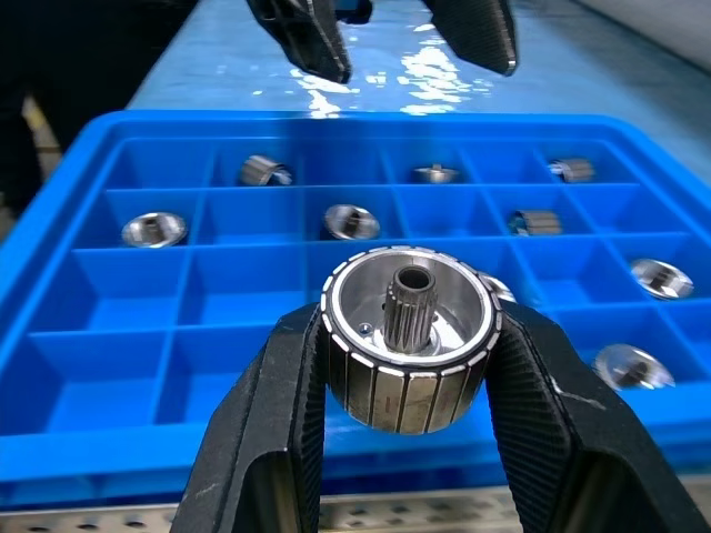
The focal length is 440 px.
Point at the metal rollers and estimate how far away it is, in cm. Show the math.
Pixel: (408, 333)
Edge pixels: (402, 246), (426, 431)
Size in pixels = √((426 - 402)² + (431 - 246)²) = 187 px
True size ≈ 3.8 cm
Depth = focal length × true size / size in pixels = 440 × 3.8 / 187 = 8.9 cm
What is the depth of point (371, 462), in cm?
13.6
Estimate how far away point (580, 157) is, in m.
0.299
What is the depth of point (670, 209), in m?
0.247
